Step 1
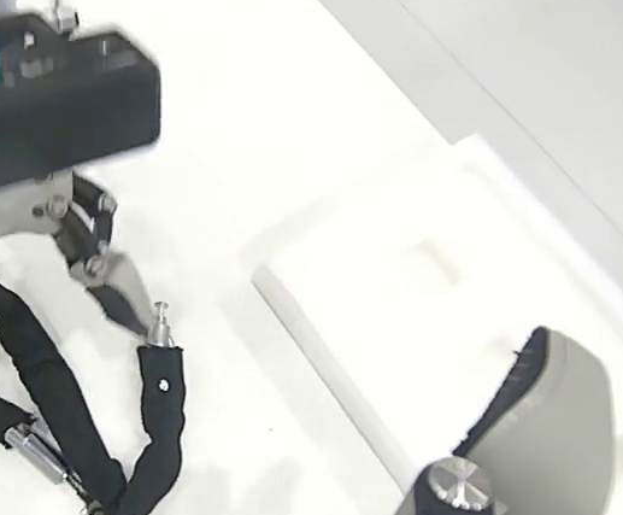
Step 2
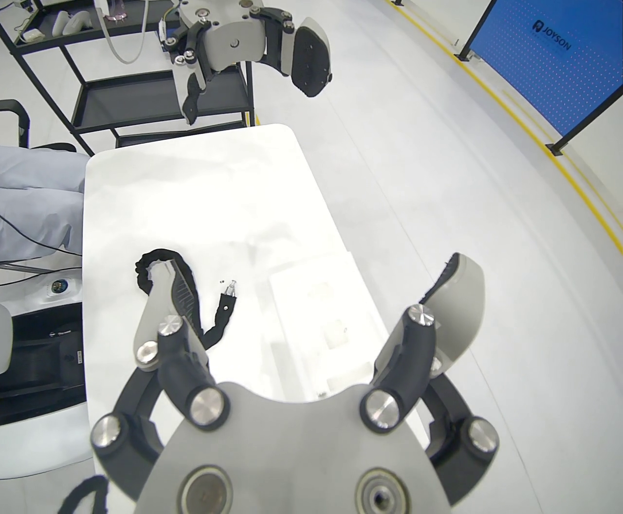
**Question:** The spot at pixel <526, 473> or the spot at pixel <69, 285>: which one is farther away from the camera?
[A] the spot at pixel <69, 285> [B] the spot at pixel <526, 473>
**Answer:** B

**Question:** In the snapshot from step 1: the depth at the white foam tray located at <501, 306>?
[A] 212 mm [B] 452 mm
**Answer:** B

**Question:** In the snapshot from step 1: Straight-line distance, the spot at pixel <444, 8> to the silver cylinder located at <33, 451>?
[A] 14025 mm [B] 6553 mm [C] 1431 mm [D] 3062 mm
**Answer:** C

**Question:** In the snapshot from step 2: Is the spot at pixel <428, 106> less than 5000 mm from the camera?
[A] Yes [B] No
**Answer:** A

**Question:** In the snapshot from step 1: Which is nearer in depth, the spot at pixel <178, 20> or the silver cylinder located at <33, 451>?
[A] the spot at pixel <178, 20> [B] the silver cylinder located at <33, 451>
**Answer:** B

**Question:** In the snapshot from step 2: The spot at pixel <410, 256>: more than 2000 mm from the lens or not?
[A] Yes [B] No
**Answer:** B

